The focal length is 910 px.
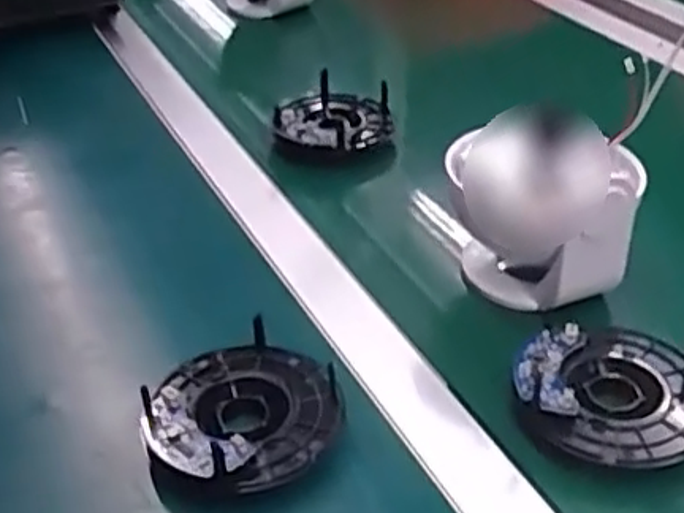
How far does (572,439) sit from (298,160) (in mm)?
350

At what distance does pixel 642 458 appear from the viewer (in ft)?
1.485

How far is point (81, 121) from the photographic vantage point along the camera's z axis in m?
0.830

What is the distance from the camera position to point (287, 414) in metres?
0.468

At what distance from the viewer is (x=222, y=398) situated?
482 millimetres

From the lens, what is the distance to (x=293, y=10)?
96.9cm

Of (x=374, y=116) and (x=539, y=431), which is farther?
(x=374, y=116)

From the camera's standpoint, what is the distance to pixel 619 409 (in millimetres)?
473

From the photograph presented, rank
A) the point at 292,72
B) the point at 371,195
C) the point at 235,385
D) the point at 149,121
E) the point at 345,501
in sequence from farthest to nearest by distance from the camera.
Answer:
the point at 292,72, the point at 149,121, the point at 371,195, the point at 235,385, the point at 345,501

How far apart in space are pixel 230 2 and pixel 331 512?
704mm

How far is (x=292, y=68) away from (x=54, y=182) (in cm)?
32.3

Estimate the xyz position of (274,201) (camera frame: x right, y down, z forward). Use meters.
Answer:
(-0.055, -0.045, 0.745)

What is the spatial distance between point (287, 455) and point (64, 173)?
0.422m

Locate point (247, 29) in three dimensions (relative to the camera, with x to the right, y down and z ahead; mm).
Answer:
(-102, -246, 987)

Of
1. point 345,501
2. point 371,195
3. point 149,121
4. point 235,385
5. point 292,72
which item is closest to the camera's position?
point 345,501

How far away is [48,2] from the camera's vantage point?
0.909 meters

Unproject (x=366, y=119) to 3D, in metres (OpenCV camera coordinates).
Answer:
(0.020, -0.109, 0.730)

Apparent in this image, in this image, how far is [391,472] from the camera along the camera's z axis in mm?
455

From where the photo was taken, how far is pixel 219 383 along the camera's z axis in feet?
1.620

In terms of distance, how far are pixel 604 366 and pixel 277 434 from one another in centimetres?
18.1

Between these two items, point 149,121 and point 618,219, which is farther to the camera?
point 149,121

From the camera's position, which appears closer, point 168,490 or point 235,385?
point 168,490

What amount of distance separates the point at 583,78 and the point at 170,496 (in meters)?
0.676
